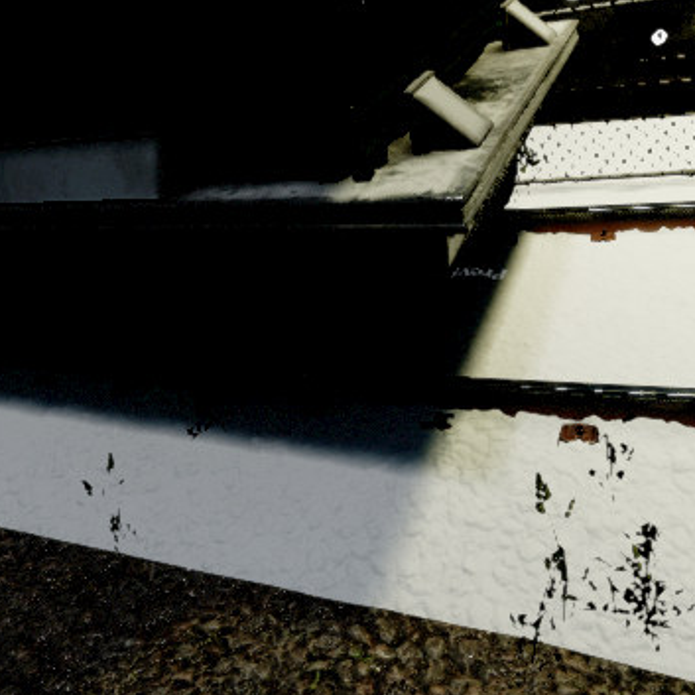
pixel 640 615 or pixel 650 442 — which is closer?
pixel 640 615

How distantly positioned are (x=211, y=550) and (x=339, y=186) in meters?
1.87

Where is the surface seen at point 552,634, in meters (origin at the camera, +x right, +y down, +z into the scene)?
(0.80, 1.12, 2.40)

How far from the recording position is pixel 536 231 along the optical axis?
4819 mm

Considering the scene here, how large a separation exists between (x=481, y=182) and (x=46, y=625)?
8.99ft

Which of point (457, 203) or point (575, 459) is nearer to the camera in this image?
point (457, 203)

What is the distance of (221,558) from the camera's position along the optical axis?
309 centimetres

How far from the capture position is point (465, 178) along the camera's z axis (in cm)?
231

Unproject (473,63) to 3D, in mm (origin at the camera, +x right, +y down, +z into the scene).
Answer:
(757, -1682, 3731)

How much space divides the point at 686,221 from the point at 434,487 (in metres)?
2.91

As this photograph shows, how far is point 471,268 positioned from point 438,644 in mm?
2814

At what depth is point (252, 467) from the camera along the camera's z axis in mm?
3412

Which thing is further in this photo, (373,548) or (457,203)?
(373,548)

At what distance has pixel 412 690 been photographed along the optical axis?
2344mm

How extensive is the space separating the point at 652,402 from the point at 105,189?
2741mm

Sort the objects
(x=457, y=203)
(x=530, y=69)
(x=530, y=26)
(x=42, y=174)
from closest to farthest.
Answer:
(x=457, y=203) < (x=42, y=174) < (x=530, y=69) < (x=530, y=26)

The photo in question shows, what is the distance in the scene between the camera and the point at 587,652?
237cm

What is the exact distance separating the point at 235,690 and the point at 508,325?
8.32 feet

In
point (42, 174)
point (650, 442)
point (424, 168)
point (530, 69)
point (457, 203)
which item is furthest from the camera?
point (530, 69)

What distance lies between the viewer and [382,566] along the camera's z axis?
110 inches

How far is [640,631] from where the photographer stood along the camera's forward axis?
230cm

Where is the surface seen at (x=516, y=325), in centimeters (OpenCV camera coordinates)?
(107, -14, 390)

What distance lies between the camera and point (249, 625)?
2.75 m
